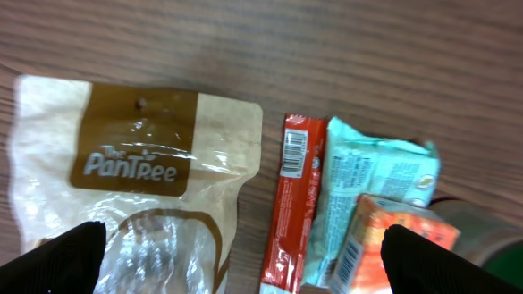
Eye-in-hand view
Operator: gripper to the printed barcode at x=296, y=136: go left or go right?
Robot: Hmm, right.
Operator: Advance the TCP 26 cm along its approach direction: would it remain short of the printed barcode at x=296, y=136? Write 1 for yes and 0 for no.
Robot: 0
